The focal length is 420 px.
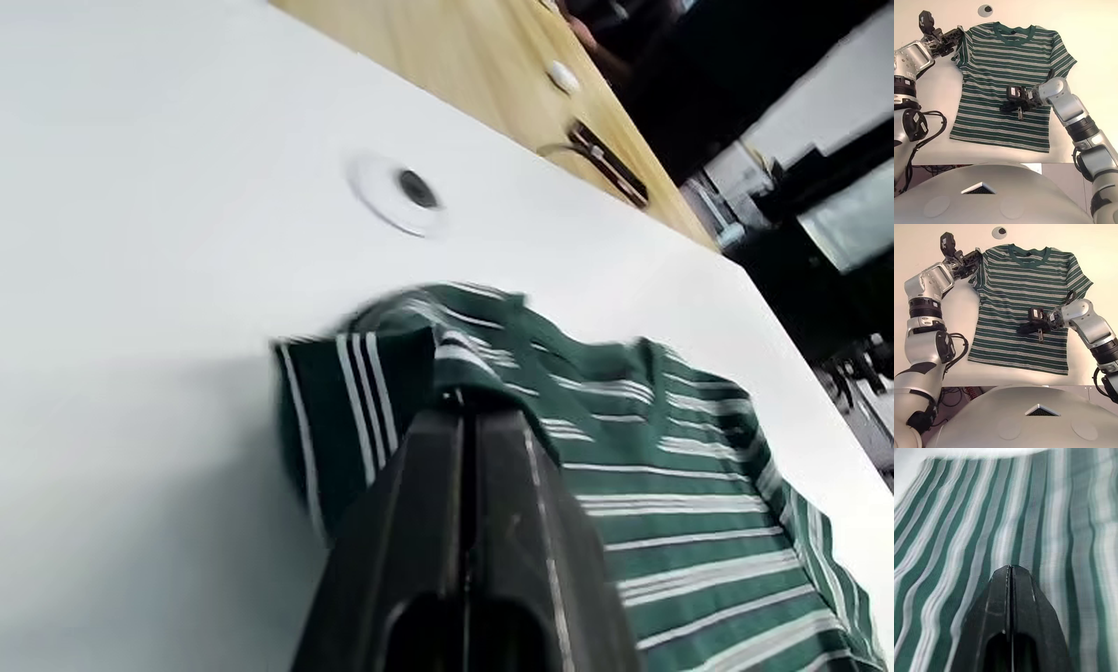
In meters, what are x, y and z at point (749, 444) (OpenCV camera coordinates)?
(0.204, 0.056, 0.296)

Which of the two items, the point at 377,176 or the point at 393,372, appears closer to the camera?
the point at 393,372

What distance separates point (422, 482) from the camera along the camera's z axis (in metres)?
0.063

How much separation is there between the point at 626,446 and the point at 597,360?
54 millimetres

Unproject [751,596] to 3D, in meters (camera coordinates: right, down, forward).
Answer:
(0.149, 0.117, 0.212)

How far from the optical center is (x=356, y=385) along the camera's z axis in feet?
0.413

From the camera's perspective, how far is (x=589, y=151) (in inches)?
20.66

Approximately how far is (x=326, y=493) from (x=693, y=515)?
0.194 m

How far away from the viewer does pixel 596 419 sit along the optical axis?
213mm

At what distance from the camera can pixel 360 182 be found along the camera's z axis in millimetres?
226

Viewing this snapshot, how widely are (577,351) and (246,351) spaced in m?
0.169

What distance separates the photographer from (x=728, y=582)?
20.8cm

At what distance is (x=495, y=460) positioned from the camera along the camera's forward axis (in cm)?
6.7

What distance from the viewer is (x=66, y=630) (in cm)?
9.4

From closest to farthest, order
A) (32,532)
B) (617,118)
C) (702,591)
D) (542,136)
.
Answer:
(32,532)
(702,591)
(542,136)
(617,118)

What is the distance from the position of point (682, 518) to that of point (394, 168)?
9.72 inches

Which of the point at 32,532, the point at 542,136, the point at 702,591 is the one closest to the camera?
the point at 32,532

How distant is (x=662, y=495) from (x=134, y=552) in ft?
0.703

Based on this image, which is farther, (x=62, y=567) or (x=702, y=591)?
(x=702, y=591)

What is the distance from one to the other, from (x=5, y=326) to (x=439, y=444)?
0.130 meters

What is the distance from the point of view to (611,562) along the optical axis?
170mm

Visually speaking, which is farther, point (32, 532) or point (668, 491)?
point (668, 491)

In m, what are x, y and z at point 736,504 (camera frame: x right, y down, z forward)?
(0.166, 0.083, 0.251)
